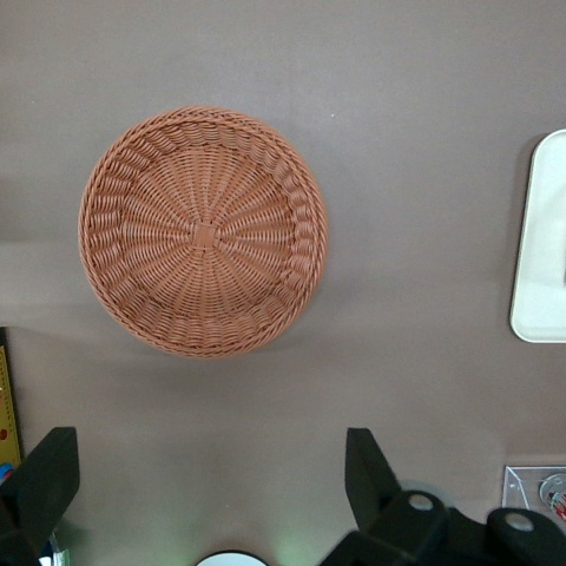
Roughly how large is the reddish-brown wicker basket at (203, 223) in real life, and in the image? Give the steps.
Actual span ~ 29.0 cm
Edges: (114, 143), (291, 321)
Span in pixels = sqrt((291 - 114)**2 + (321 - 143)**2) = 251 px
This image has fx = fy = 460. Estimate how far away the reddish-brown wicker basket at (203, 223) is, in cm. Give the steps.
Depth = focal length * actual span / span in pixels = 460 * 29.0 / 251 = 53.1 cm
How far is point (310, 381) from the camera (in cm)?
62.8
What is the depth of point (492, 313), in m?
0.599
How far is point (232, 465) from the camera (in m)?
0.660
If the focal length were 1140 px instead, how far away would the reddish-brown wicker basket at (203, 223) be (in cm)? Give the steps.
Depth = focal length * actual span / span in pixels = 1140 * 29.0 / 251 = 131.7 cm
